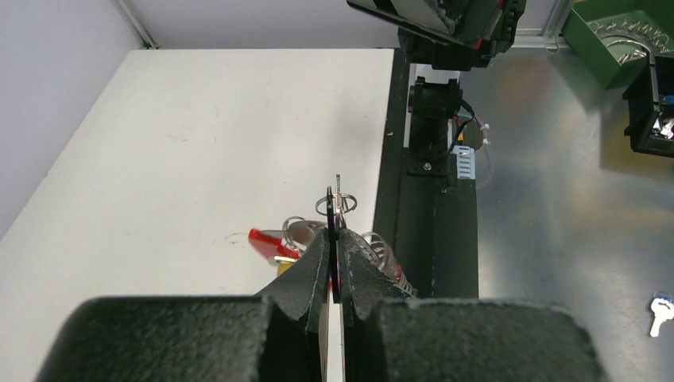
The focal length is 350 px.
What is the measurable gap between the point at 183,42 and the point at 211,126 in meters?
0.352

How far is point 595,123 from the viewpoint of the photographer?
623 mm

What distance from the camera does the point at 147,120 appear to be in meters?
0.766

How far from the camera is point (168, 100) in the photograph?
790 mm

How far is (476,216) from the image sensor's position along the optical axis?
560 millimetres

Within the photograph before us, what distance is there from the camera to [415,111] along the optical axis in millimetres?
534

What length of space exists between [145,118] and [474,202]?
28.13 inches

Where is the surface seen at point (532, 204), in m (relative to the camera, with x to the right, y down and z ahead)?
(0.313, 0.018, 0.562)

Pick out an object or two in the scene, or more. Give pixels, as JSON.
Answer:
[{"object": "thin black-tagged key", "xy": [330, 204]}]

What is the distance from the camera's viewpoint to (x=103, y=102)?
81.7 cm

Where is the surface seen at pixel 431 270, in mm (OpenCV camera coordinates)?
(137, 117, 525)

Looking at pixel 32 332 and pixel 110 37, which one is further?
pixel 110 37

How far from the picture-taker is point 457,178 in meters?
0.598

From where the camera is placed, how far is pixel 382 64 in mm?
765

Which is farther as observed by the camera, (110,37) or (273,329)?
(110,37)

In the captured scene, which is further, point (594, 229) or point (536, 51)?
point (536, 51)

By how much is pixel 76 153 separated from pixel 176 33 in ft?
1.294

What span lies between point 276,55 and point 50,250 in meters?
0.610
